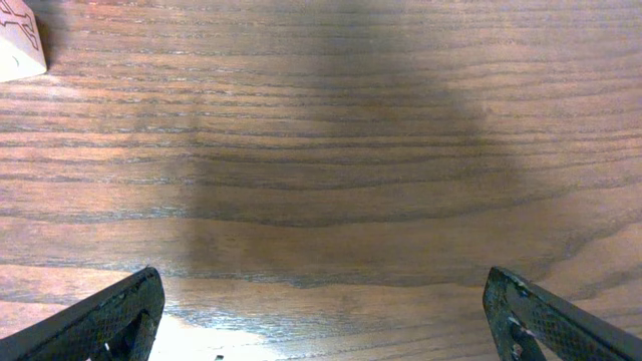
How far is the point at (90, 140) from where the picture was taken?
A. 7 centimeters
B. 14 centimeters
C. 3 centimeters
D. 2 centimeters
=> B.
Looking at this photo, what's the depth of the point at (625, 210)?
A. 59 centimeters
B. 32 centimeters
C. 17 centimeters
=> C.
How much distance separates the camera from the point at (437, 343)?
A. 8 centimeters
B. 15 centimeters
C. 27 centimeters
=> B.
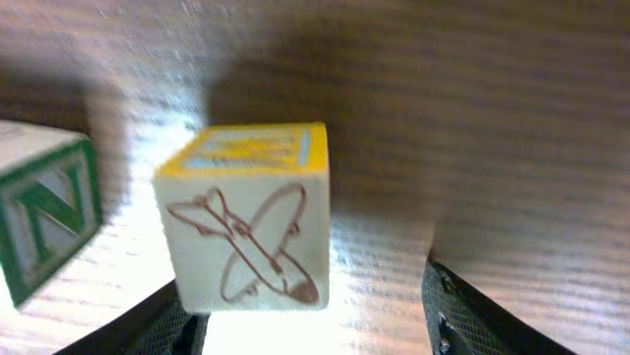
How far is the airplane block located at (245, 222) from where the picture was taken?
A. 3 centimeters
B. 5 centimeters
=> B.
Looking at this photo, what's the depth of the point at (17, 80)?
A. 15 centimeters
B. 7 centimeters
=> B.
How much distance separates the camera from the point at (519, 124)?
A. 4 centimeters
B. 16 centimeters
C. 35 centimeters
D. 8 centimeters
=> D.
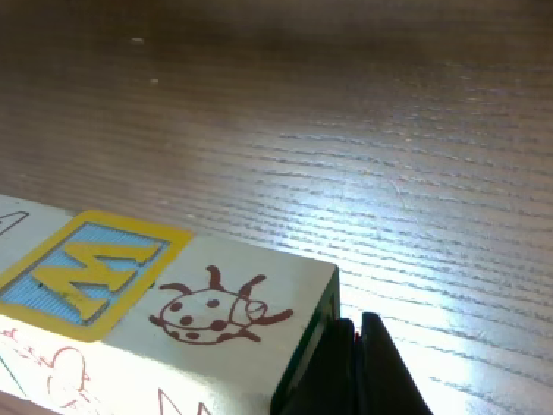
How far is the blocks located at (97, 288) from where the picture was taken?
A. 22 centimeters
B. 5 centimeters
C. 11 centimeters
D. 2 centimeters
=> C.
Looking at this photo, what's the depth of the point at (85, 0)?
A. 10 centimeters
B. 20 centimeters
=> B.
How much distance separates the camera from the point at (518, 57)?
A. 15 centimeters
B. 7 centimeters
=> A.
